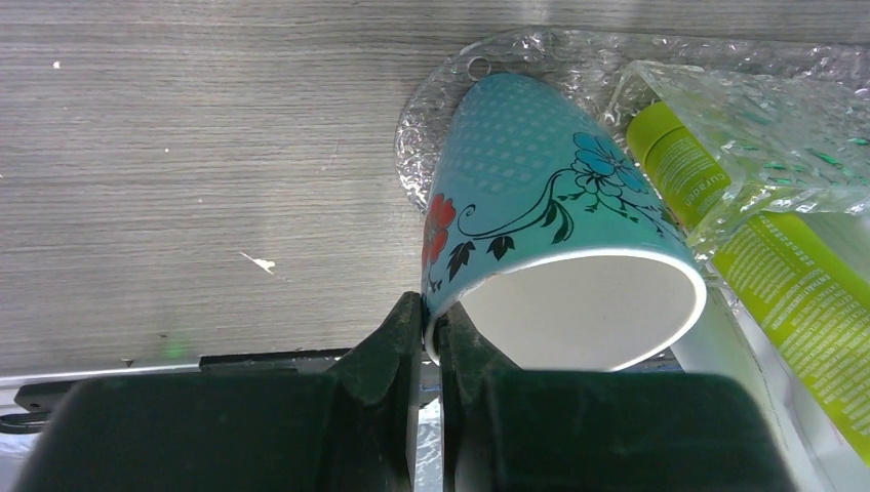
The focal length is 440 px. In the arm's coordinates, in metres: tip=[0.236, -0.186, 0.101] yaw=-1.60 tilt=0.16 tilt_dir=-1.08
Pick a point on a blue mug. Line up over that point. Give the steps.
Blue mug: pixel (557, 251)
Spot straight below the gripper: (402, 155)
Offset right in the image ≈ 0.028 m
Offset up in the image ≈ 0.045 m, after correcting for the viewing angle (in raw pixels, the point is below the landing spot)
Image right, in the arm's axes = (cos(yaw), sin(yaw)) = (cos(-1.60), sin(-1.60)) = (-0.029, -1.000)
Image up, in the arm's axes = (-sin(yaw), cos(yaw)) = (1.000, -0.029)
Move = offset right × image right + offset up × image up = 0.028 × (-0.029, -1.000) + 0.045 × (1.000, -0.029) = (0.044, -0.029) m
Target = tip + move = (0.236, -0.186) + (0.044, -0.029) = (0.280, -0.215) m
Length of the move = √(0.044² + (-0.029)²) = 0.053 m
Lined up before the move (within 0.02 m)? 0.053 ≥ 0.02, so no
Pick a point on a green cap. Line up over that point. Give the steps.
Green cap: pixel (657, 122)
Spot straight below the gripper: (402, 155)
Offset right in the image ≈ 0.108 m
Offset up in the image ≈ 0.023 m
Image right, in the arm's axes = (cos(yaw), sin(yaw)) = (cos(-1.60), sin(-1.60)) = (-0.029, -1.000)
Image up, in the arm's axes = (-sin(yaw), cos(yaw)) = (1.000, -0.029)
Move = offset right × image right + offset up × image up = 0.108 × (-0.029, -1.000) + 0.023 × (1.000, -0.029) = (0.020, -0.109) m
Target = tip + move = (0.236, -0.186) + (0.020, -0.109) = (0.256, -0.295) m
Length of the move = √(0.020² + (-0.109)²) = 0.111 m
Lined up before the move (within 0.02 m)? 0.111 ≥ 0.02, so no
